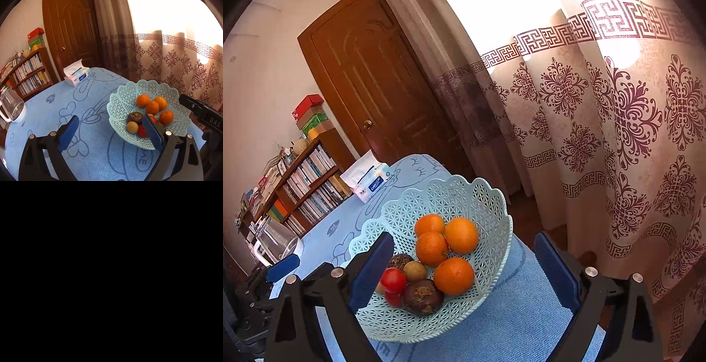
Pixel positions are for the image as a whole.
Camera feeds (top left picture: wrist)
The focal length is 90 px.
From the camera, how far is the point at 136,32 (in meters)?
0.574

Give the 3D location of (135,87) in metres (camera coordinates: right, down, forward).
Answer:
(0.080, -0.013, 0.270)

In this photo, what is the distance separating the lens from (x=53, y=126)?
8.98 inches

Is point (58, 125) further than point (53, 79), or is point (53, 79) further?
point (53, 79)

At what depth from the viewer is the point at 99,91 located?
34.1 cm

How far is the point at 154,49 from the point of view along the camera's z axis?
552mm

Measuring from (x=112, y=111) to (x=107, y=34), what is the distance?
3.002 feet

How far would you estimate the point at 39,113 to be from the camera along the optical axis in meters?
0.283

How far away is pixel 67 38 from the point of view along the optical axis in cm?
97.4

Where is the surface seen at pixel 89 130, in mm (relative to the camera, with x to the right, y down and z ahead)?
(-56, 105, 211)

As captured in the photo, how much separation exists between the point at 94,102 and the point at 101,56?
1.172m

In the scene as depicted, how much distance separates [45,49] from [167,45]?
4.679 feet

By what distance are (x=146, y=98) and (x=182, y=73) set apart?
0.369 m

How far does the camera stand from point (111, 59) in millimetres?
982

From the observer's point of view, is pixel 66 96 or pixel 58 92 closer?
pixel 66 96

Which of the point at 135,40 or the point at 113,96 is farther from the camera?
the point at 135,40

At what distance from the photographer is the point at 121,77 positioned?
16.38 inches
